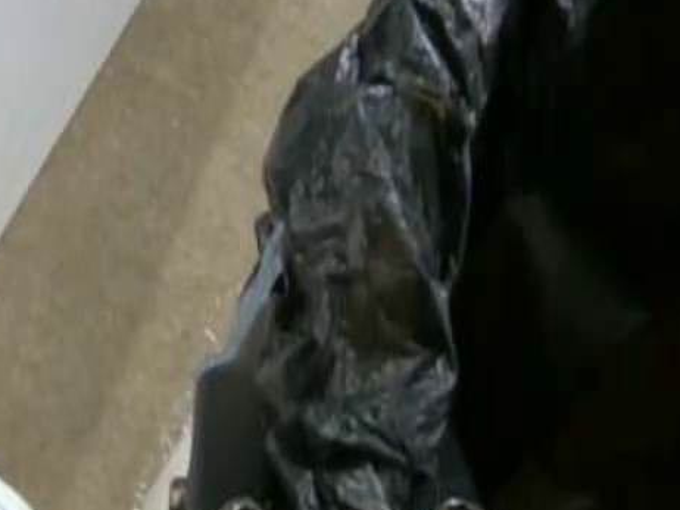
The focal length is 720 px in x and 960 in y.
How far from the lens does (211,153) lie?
0.792 meters

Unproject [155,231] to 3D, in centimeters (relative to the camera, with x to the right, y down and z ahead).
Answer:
(-18.7, -1.8, 71.2)

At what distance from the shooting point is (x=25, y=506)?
50.4 cm

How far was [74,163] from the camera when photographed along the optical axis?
0.711 meters

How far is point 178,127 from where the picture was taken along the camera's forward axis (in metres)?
0.792

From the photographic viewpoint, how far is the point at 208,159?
78.8 cm

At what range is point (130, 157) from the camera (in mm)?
744

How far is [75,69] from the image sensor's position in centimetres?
70.4

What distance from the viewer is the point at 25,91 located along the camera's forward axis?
1.937 feet

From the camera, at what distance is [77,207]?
68.8cm
